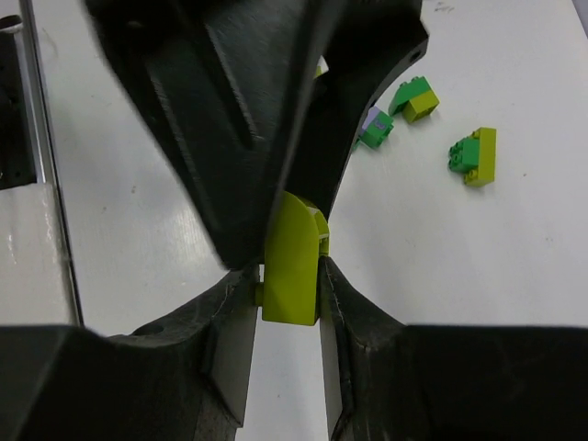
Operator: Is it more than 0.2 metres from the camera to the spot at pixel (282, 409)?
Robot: Yes.
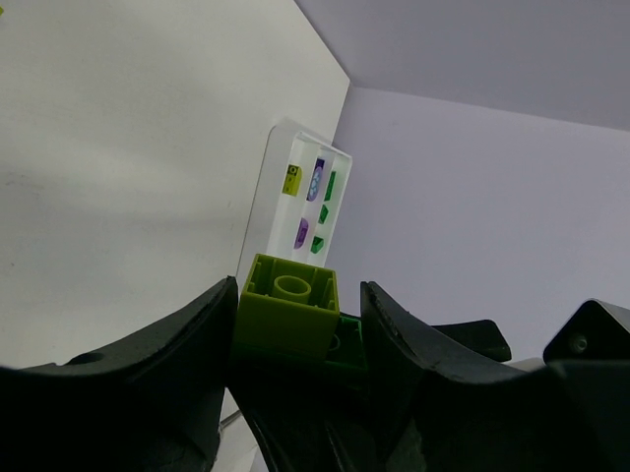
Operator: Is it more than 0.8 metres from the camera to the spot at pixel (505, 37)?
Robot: No.
